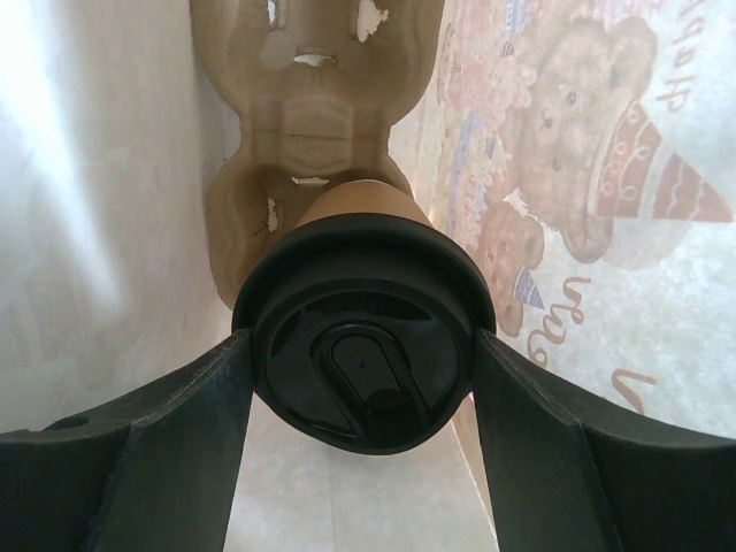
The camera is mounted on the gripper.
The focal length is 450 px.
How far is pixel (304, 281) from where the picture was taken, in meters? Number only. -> 0.127
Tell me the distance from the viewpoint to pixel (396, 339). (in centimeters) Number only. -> 13.5
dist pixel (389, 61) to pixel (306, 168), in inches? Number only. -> 2.2
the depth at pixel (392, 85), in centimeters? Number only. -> 18.7
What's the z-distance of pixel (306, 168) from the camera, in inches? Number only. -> 7.9
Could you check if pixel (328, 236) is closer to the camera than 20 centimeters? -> yes
